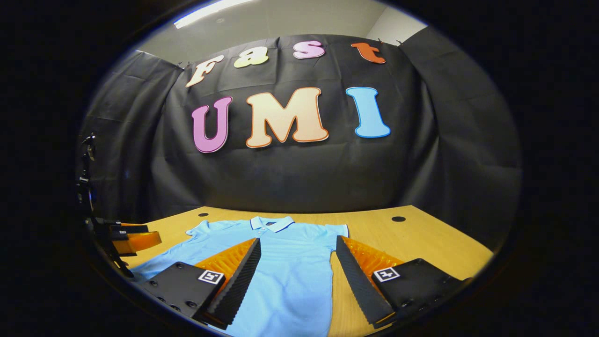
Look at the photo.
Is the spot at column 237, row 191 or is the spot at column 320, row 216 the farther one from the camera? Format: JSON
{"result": "spot at column 237, row 191"}
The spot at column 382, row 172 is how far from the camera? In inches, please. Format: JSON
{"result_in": 22.7}
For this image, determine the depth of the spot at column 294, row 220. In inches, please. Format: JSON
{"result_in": 22.4}
